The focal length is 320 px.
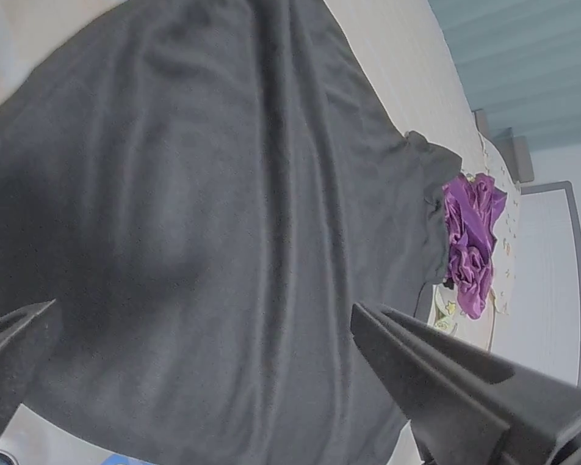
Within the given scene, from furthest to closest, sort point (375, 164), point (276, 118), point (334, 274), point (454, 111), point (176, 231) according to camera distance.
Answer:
point (454, 111)
point (375, 164)
point (334, 274)
point (276, 118)
point (176, 231)

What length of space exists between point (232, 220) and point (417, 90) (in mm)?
552

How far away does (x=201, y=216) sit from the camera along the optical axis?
0.557 ft

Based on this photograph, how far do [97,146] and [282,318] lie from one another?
0.16 metres

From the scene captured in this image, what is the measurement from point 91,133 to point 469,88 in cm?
201.4

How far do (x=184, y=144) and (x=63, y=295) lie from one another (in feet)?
0.32

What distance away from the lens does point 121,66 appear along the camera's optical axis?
0.408 ft

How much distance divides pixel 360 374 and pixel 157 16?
34.9 cm

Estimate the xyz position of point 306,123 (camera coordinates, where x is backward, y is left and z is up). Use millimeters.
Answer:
(-246, -15, 85)

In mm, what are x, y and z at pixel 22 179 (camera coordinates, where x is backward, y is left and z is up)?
(-94, 103, 16)

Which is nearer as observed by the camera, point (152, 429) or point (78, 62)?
point (78, 62)

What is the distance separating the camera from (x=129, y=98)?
0.13 meters

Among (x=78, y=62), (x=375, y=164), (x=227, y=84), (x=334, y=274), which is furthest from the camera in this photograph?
(x=375, y=164)

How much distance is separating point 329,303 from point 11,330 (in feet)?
0.76

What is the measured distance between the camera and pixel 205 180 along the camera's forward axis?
17.1 centimetres

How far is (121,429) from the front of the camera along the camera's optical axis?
146mm

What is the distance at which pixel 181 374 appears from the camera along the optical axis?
0.541 feet

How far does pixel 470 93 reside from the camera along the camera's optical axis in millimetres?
1648

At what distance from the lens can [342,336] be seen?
28.8 centimetres

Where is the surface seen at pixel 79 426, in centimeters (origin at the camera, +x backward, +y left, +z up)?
(-12.8, 9.5, -10.4)

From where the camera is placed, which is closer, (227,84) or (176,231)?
(176,231)

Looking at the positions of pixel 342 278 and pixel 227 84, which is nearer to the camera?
pixel 227 84

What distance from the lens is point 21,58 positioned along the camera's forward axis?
89 mm
